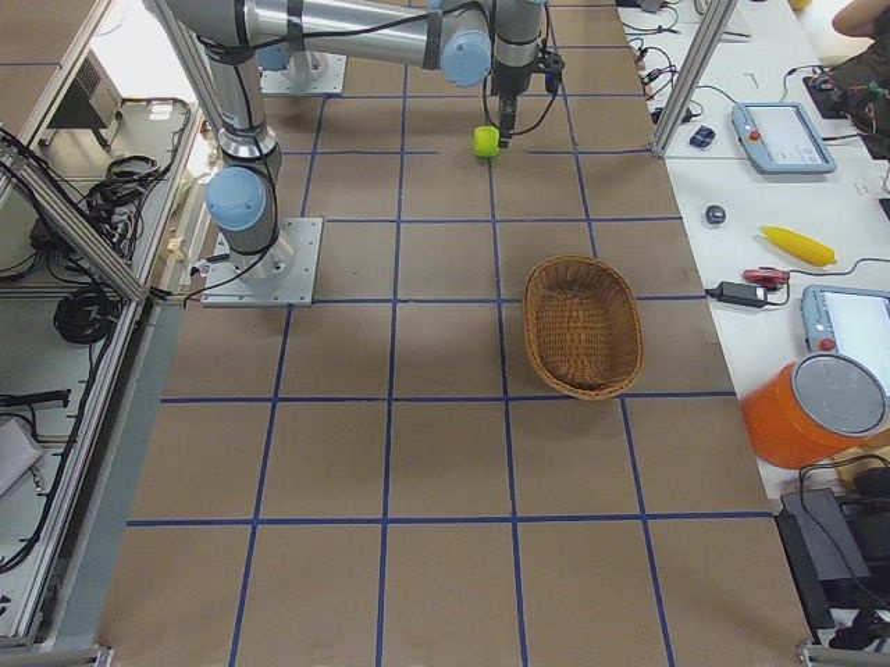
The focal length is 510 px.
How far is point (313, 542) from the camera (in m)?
0.931
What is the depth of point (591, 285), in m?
1.171
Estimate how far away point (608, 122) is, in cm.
147.6
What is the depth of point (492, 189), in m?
1.352
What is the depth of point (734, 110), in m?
1.573
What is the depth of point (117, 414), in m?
1.898
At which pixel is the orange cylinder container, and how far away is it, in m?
(815, 407), 0.912 m
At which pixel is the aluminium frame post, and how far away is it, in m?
(714, 28), 1.098 m
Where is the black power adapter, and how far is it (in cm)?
(736, 292), 125.7 cm
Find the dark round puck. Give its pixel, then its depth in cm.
(714, 214), 138.7 cm
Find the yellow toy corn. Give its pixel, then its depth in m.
(810, 252), 1.296 m
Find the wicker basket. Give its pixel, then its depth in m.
(584, 339), 1.111 m
